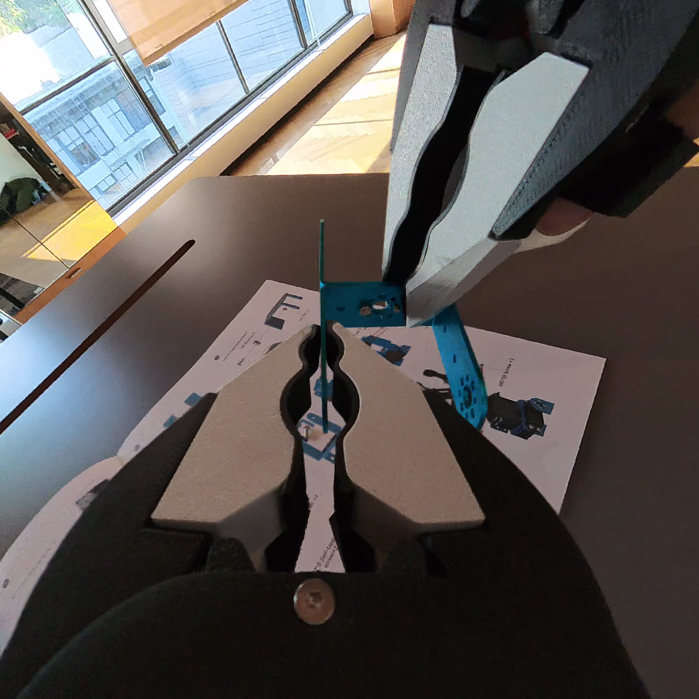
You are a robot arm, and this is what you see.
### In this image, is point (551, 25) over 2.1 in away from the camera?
yes

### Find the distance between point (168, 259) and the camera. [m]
approximately 0.446 m

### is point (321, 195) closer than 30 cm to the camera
no

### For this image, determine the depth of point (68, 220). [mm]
approximately 2287 mm

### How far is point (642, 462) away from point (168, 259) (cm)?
approximately 49.7 cm

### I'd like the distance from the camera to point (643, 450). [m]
approximately 0.185 m

